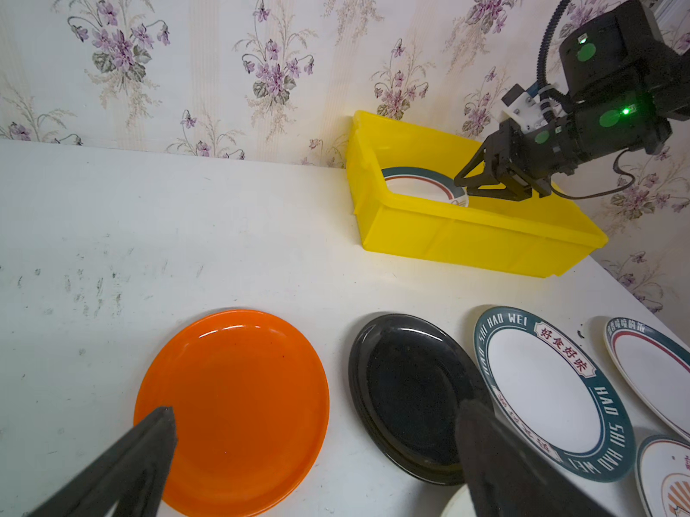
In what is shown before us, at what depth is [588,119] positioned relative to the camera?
1.079 ft

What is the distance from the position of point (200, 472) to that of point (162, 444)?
158mm

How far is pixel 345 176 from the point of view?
1.787 ft

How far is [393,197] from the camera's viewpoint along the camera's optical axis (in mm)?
350

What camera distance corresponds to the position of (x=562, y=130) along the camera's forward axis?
13.68 inches

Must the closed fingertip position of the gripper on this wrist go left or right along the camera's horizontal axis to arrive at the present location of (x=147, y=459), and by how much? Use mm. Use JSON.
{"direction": "left", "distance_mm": 44}

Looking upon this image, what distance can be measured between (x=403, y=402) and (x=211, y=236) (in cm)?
27.9

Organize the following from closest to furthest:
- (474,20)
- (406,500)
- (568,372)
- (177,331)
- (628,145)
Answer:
(406,500), (177,331), (628,145), (568,372), (474,20)

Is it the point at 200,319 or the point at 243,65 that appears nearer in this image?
the point at 200,319

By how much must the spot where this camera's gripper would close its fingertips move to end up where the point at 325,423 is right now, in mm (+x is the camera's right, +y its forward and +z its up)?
(-7, 148, -78)

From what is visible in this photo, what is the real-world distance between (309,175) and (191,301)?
0.301 m

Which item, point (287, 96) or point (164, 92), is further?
point (287, 96)

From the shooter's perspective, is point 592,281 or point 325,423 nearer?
point 325,423

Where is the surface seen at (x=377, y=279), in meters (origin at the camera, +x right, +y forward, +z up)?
(0.041, 0.394, -0.026)

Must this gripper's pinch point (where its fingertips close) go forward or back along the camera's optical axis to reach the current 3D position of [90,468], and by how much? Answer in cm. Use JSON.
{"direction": "back", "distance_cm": 3.1}

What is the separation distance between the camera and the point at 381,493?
0.783ft

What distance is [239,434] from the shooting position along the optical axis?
0.229 metres

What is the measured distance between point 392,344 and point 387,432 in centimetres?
8.6

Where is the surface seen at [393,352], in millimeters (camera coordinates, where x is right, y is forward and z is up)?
(50, 319, -94)

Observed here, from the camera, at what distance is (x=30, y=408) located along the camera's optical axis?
19.4 centimetres

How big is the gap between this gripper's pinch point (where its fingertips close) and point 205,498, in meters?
0.166

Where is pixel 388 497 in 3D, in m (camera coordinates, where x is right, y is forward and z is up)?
(0.033, 0.239, -0.179)

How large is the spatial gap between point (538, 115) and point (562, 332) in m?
0.263

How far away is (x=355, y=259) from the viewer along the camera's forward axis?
16.00 inches

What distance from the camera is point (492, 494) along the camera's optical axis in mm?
85

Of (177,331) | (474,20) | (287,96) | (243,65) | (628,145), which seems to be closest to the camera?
(177,331)

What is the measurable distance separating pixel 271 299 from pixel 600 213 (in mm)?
748
